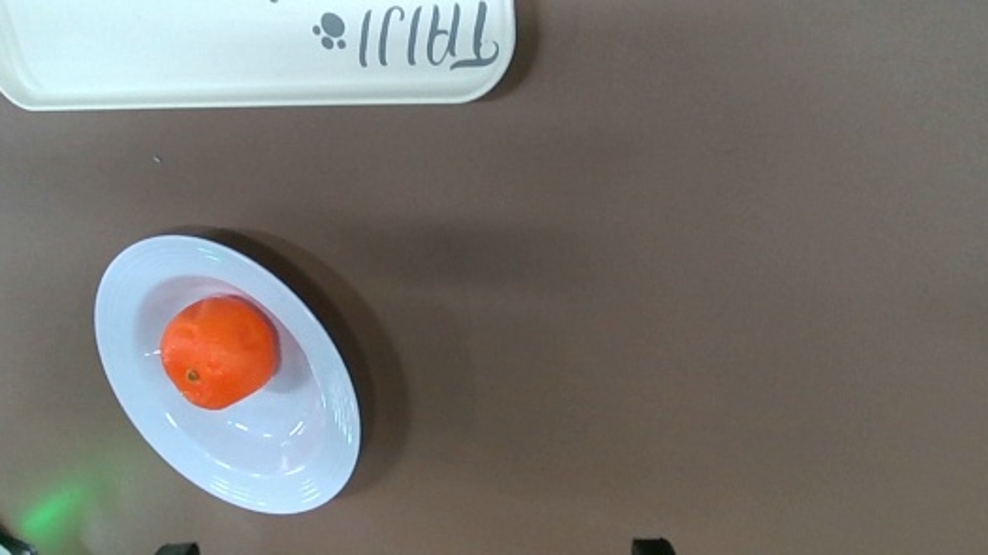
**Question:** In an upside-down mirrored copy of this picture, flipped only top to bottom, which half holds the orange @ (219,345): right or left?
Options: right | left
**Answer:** left

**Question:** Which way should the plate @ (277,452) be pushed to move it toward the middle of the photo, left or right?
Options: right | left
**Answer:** right

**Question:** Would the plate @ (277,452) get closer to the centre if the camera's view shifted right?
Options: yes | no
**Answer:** no

